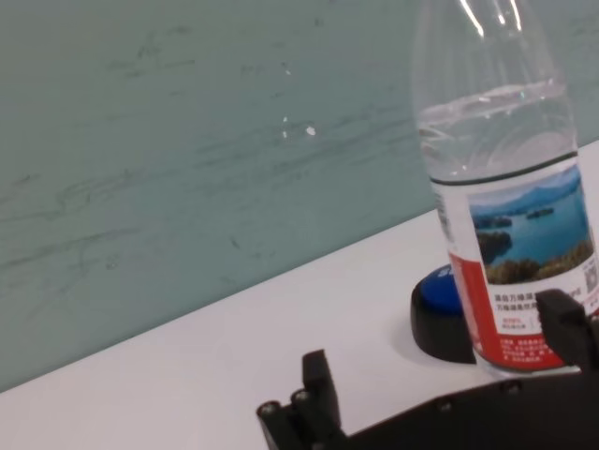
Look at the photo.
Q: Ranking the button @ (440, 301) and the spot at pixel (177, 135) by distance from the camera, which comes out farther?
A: The more distant is the spot at pixel (177, 135).
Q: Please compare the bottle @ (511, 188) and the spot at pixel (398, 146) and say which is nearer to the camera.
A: The bottle @ (511, 188) is nearer.
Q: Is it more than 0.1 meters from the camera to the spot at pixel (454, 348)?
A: Yes
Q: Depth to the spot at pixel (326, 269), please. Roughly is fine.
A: Somewhere near 0.54 meters.
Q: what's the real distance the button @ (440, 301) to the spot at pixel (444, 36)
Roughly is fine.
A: ~0.34 meters
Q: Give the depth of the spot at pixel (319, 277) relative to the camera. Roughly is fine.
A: The camera is 0.52 meters from the spot at pixel (319, 277).
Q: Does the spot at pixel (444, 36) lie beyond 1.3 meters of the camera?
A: No
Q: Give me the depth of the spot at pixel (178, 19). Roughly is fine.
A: Depth: 0.48 meters.
